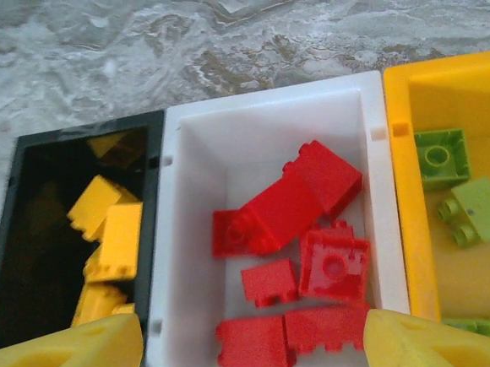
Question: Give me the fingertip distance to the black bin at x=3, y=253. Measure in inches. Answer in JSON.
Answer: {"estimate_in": 7.7}

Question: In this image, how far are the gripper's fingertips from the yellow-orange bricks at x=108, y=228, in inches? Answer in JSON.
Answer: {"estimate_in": 5.6}

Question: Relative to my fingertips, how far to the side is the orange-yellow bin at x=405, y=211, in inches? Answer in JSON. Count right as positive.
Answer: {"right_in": 2.6}

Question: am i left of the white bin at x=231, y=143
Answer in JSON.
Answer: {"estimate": false}

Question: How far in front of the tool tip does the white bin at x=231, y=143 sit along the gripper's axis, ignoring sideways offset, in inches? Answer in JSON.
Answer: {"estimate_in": 5.7}

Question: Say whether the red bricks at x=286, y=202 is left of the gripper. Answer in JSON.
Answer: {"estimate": false}

